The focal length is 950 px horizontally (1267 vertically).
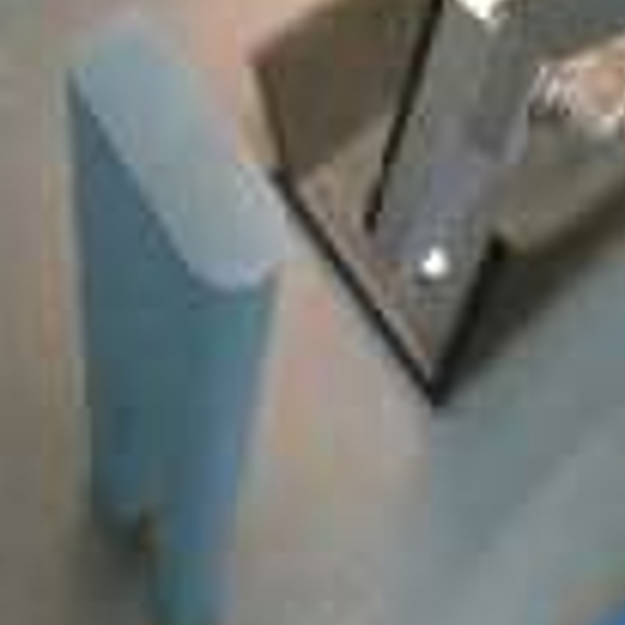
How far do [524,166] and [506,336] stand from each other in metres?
0.06

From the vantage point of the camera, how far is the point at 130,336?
207 mm

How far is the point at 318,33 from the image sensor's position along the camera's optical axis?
13.56 inches

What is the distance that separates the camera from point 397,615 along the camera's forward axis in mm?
305

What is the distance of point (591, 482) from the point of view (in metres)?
0.33

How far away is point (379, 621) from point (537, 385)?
8.6 cm

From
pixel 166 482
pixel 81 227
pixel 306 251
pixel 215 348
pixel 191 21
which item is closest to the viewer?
pixel 215 348

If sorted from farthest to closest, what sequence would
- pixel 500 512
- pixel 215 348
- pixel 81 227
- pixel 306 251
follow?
pixel 306 251 → pixel 500 512 → pixel 81 227 → pixel 215 348

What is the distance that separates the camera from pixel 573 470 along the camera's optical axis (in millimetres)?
334

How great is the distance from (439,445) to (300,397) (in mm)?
46

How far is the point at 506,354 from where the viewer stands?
347mm

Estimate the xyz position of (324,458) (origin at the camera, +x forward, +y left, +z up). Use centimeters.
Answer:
(32.0, -0.3, -3.5)

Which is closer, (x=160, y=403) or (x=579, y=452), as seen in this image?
(x=160, y=403)

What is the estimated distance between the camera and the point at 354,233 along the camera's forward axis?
1.139 ft

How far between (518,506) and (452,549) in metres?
0.03

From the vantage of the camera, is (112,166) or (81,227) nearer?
(112,166)

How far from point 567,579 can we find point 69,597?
0.500ft

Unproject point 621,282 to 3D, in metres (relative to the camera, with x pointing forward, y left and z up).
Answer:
(0.367, -0.108, 0.009)

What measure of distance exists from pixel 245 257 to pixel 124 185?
0.03 metres

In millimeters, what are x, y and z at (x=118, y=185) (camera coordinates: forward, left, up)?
(177, 37, 18)

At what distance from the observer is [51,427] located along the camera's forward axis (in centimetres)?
30.7

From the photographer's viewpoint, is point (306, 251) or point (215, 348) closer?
point (215, 348)

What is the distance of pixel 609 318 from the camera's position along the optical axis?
359 mm
